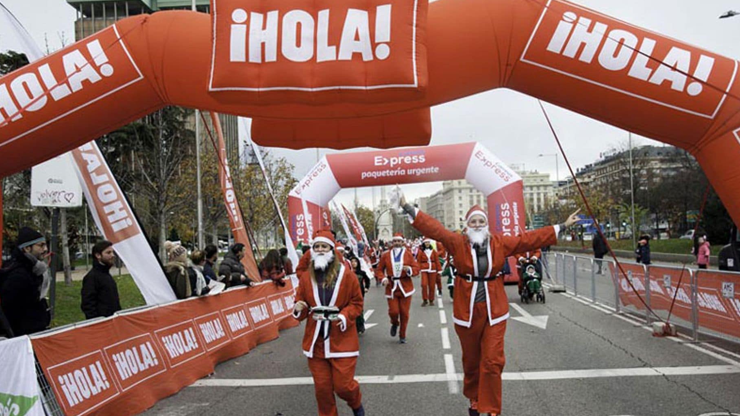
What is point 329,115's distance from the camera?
6488 millimetres

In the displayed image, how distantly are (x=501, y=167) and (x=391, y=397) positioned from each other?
14.9 meters

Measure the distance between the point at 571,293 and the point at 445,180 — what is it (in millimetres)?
5568

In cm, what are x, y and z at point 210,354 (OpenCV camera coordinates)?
(-215, 198, 852)

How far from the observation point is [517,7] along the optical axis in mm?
5924

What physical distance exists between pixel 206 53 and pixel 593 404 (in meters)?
5.05

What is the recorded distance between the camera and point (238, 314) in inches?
399

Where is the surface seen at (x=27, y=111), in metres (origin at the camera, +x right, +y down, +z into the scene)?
(-3.40, -0.95, 6.26)

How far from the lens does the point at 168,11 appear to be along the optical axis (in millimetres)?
6380

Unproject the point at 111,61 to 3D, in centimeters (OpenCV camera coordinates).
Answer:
(-254, -144, 621)

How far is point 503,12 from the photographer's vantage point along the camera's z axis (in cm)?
592

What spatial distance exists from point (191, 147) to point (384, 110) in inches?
1080

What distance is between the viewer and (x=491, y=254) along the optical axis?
19.6ft

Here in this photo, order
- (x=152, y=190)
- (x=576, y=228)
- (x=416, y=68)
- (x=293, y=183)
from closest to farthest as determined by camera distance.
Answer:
(x=416, y=68)
(x=152, y=190)
(x=293, y=183)
(x=576, y=228)

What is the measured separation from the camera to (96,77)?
620cm

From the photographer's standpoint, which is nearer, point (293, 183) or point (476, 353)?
point (476, 353)

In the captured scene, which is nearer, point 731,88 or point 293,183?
point 731,88

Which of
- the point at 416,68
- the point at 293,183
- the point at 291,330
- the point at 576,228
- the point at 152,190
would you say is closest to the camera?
the point at 416,68

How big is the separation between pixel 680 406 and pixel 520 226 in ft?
47.8

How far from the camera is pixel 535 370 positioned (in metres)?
7.90

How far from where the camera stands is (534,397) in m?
6.55

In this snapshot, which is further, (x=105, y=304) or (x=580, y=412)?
(x=105, y=304)

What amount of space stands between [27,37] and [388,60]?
4463 millimetres
